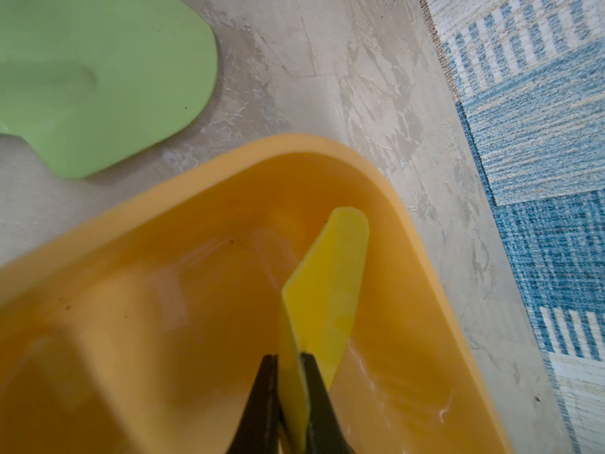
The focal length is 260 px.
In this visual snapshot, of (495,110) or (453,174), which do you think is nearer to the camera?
(453,174)

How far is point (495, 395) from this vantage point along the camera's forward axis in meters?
0.27

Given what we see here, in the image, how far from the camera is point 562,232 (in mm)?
304

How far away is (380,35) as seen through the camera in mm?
207

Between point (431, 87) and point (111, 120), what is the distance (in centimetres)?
25.7

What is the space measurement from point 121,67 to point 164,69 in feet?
0.05

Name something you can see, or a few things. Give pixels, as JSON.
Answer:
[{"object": "shallow yellow-orange plastic storage box", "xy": [172, 187]}, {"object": "yellow toy shovel", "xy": [327, 284]}]

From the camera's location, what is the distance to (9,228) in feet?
0.27

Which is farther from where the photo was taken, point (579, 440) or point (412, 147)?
point (579, 440)

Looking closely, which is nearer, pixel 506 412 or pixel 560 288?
pixel 506 412

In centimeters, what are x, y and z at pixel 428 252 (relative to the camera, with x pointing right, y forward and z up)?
(10.2, 21.9, -1.9)

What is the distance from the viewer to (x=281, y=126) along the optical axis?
14.6 centimetres

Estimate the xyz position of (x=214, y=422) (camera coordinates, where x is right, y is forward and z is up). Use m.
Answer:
(-0.037, 0.110, -0.077)

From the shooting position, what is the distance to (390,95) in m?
0.21

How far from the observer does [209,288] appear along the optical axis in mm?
116

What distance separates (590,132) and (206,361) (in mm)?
366

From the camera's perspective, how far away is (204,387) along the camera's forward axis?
11.0 cm

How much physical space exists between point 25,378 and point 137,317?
34mm
